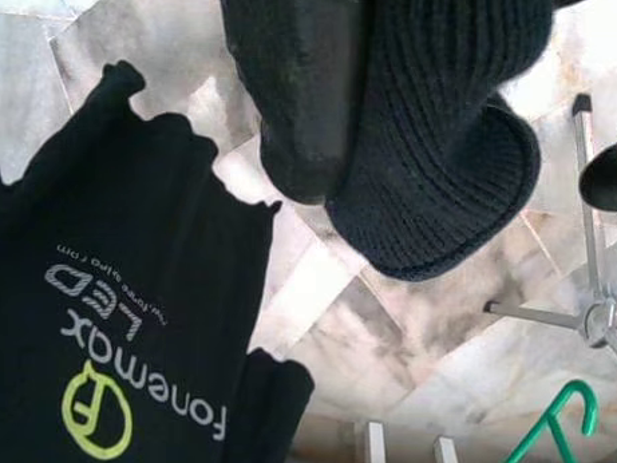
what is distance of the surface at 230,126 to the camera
around 94.8 cm
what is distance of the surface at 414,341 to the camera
around 117.1 cm
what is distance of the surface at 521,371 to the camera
around 119.9 cm
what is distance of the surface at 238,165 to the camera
around 98.4 cm
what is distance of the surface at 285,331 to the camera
around 117.9 cm
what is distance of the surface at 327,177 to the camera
around 7.6 cm
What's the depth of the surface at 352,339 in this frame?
around 117.8 cm
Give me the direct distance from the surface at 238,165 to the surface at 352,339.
around 46.3 cm
